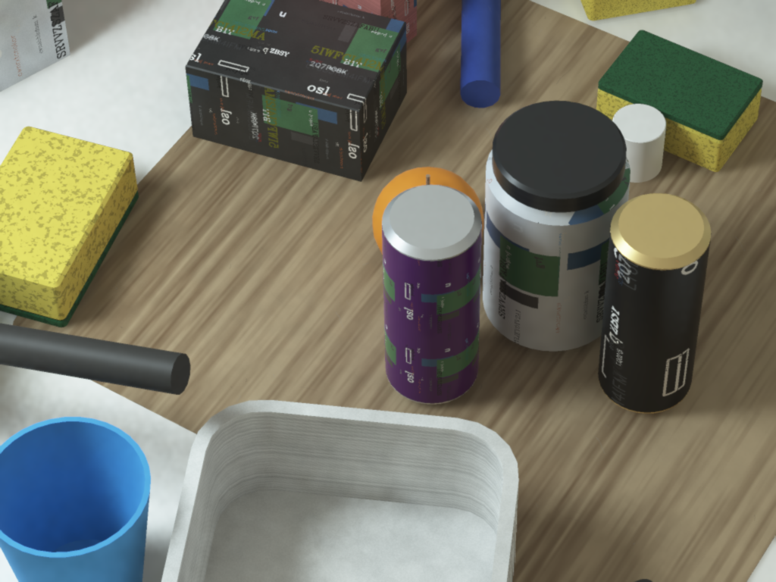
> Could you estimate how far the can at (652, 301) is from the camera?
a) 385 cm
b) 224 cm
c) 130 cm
c
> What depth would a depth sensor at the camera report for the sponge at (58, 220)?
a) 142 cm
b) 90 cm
a
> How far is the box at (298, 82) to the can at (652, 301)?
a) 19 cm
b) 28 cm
b
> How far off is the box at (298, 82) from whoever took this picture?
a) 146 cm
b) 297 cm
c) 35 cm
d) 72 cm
a
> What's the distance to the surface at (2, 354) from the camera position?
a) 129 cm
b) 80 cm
a
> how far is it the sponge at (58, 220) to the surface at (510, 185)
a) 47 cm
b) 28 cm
b
